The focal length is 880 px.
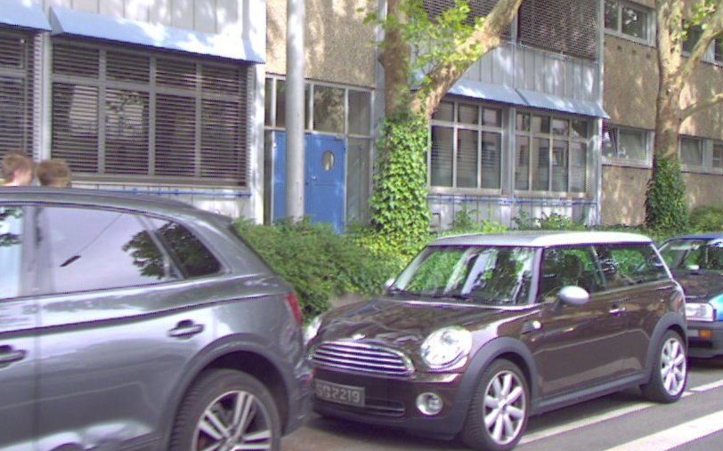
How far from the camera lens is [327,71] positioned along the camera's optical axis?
60.2ft

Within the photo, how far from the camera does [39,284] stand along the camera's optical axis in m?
3.81

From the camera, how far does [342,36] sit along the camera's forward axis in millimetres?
18671

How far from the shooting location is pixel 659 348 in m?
7.66

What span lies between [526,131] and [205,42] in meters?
10.8

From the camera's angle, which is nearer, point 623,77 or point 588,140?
point 588,140

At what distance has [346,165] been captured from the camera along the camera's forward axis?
1890 centimetres

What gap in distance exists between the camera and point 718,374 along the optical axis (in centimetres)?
924

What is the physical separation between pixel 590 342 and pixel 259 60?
1059 cm

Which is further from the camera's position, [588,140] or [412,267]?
[588,140]

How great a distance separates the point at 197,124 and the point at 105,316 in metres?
11.7

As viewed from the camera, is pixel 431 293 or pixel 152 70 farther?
pixel 152 70

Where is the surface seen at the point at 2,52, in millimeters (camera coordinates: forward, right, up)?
(14234, -6055, 2820)

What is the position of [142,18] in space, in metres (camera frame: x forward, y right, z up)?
(14.27, -3.63, 3.32)

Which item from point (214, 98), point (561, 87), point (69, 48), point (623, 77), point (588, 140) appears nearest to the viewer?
point (69, 48)

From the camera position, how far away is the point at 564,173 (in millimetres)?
24436

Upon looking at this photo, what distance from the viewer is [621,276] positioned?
8.05 metres

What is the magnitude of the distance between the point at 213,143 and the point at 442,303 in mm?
9545

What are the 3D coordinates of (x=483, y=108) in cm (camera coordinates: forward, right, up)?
(2172, 287, 273)

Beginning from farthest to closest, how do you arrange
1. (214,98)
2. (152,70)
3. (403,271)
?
(214,98), (152,70), (403,271)

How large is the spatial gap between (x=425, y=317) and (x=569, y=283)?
2032 mm

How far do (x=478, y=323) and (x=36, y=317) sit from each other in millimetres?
3183

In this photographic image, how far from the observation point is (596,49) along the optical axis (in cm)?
2516
